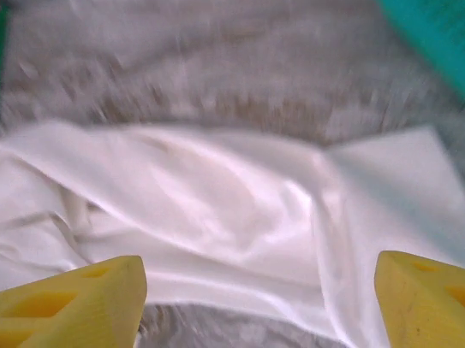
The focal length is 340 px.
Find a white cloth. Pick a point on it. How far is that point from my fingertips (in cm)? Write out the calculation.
Where the fingertips would meet: pixel (260, 269), depth ≈ 9.3 cm
White cloth: pixel (268, 226), depth ≈ 29.3 cm
Ahead = object depth - fingertip depth = 29.3 - 9.3 = 20.0 cm
Right of the fingertips ≈ 0.9 cm
Down from the fingertips ≈ 3.7 cm
Distance = √(ahead² + right² + down²) = √(20.0² + 0.9² + 3.7²) = 20.4 cm
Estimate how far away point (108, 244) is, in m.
0.350
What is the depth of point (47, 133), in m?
0.364
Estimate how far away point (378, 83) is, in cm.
30.8
